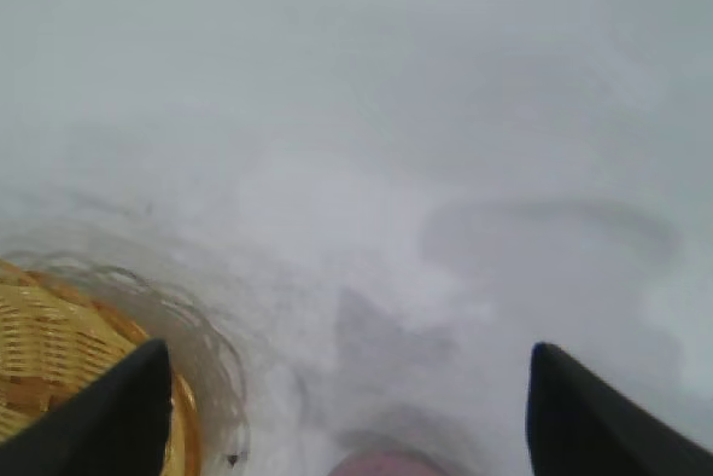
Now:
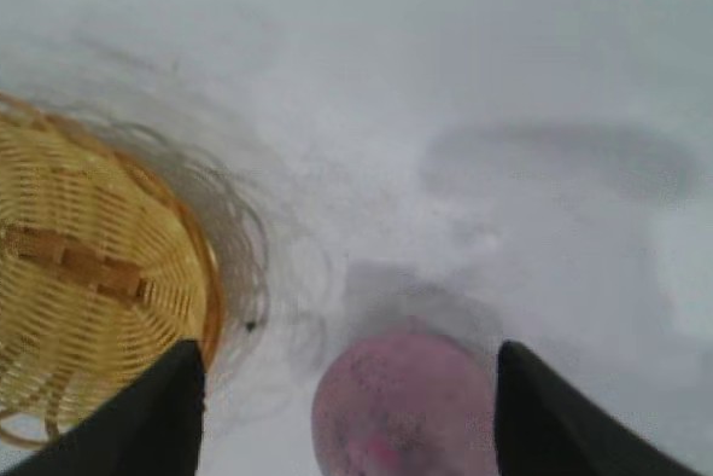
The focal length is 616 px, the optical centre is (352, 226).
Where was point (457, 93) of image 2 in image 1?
[410, 217]
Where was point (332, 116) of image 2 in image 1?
[297, 246]
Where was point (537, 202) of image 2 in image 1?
[495, 314]
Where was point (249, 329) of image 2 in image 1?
[231, 462]
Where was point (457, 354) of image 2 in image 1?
[434, 474]
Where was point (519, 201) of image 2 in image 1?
[478, 314]
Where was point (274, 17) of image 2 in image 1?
[239, 161]
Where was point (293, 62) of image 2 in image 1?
[259, 199]
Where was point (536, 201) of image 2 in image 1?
[493, 313]
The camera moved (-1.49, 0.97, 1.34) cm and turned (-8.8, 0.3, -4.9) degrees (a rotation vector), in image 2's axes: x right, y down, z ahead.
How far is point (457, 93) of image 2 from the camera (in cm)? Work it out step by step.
In image 1: (410, 217)
Lens distortion: small
Without the rotation = (410, 217) rotated by (8.8, -0.3, 4.9) degrees = (412, 127)
Shift in x = 412 - 457 = -45 px
Pixels from centre = 412 - 352 = 60 px
Depth = (focal length × move right - pixels from centre × move ahead) / shift = (616 × (-1.49) - 60 × 1.34) / (-45) = (-917.84 - 80.4) / (-45) = -998.24 / (-45) = 22.2 cm
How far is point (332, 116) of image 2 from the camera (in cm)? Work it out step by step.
In image 1: (297, 246)
Lens distortion: small
Without the rotation = (297, 246) rotated by (8.8, -0.3, 4.9) degrees = (296, 146)
Shift in x = 296 - 332 = -36 px
Pixels from centre = 296 - 352 = -56 px
Depth = (focal length × move right - pixels from centre × move ahead) / shift = (616 × (-1.49) - (-56) × 1.34) / (-36) = (-917.84 - (-75.04)) / (-36) = -842.8 / (-36) = 23.4 cm
